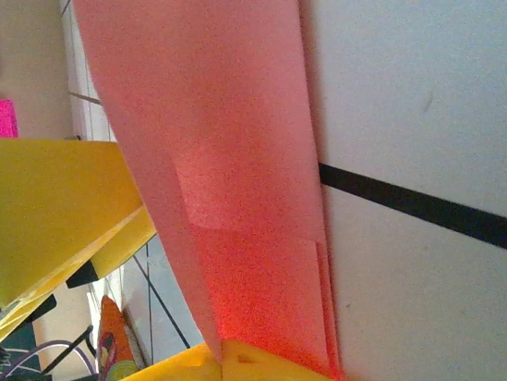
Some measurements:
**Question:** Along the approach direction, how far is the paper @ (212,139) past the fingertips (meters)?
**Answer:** 0.010m

